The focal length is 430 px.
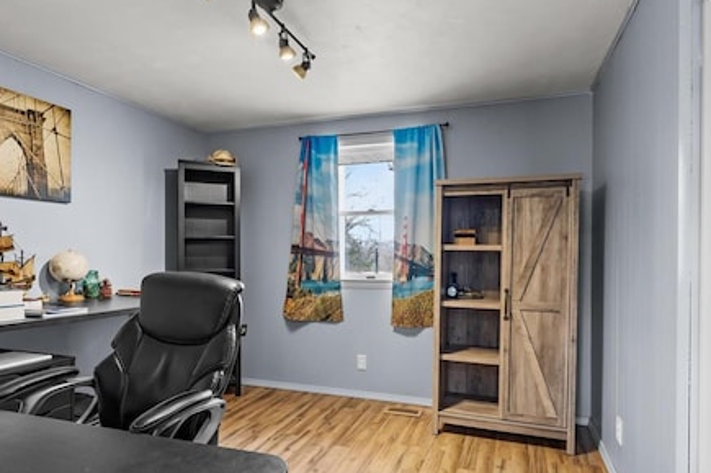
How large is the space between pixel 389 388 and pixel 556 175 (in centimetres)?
220

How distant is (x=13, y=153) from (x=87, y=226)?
2.22 feet

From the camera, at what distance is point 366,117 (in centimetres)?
379

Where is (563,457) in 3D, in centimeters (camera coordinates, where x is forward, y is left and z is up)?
(263, -133, -140)

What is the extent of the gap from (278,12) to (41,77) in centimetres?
187

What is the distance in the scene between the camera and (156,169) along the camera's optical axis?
3901mm

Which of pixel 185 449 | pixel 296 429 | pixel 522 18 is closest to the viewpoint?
pixel 185 449

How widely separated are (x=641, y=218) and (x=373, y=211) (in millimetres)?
2250

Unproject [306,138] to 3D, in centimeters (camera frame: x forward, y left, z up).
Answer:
(393, 43, 90)

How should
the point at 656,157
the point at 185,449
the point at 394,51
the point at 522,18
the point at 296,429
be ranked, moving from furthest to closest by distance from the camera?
the point at 296,429 → the point at 394,51 → the point at 522,18 → the point at 656,157 → the point at 185,449

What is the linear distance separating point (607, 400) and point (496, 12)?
2.40 m

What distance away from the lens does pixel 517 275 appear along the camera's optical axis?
2.85 metres

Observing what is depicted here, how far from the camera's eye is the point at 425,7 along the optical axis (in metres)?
2.12

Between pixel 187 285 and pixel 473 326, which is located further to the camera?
pixel 473 326

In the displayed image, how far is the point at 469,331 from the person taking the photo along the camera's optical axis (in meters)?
3.36

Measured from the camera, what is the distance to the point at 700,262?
1321 mm

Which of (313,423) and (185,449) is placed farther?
(313,423)

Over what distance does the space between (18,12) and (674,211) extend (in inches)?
125

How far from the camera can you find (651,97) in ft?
5.69

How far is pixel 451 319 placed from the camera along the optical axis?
3.41 meters

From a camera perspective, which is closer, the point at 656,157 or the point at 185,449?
the point at 185,449

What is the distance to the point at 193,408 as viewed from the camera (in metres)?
1.49

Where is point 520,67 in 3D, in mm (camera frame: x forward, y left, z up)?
(2765, -1103, 1116)
